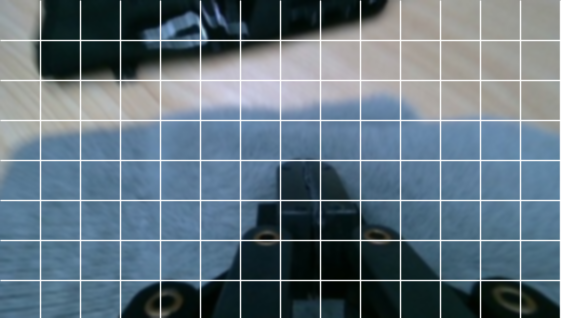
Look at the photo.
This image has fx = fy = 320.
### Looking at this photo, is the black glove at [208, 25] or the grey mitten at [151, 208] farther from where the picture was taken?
Out of the black glove at [208, 25] and the grey mitten at [151, 208], the one further from the camera is the black glove.

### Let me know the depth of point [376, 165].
Point [376, 165] appears at a camera distance of 12.8 cm.

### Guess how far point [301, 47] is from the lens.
Point [301, 47] has a depth from the camera of 17.6 cm.

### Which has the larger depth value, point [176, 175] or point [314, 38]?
Comparing how far point [176, 175] and point [314, 38] are from the camera, the farther is point [314, 38].

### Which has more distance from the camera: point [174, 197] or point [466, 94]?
Comparing point [466, 94] with point [174, 197], the object at greater depth is point [466, 94].

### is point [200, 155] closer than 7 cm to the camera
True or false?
false

